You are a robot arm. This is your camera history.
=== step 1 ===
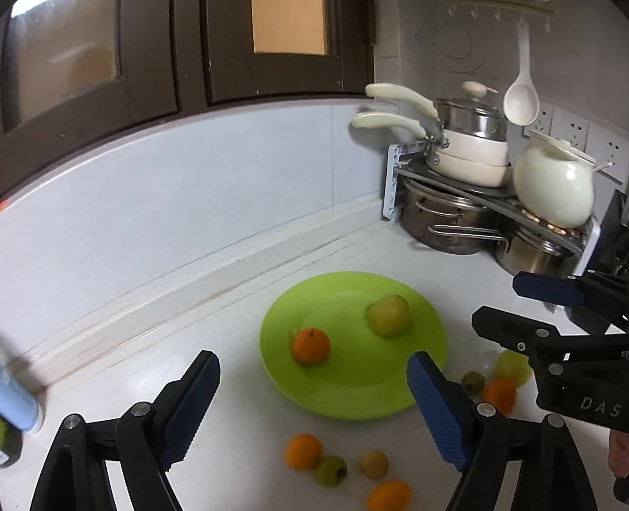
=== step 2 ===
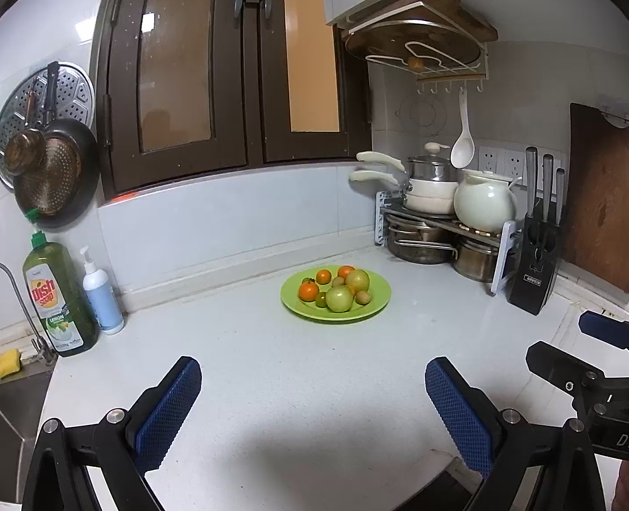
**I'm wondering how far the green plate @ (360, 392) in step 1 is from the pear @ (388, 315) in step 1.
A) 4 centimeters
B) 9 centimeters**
B

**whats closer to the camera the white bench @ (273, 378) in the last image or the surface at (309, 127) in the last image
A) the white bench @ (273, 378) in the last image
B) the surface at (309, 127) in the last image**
A

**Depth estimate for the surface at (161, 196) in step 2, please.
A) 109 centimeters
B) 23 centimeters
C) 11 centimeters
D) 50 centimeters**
D

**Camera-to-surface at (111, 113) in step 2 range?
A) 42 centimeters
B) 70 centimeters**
A

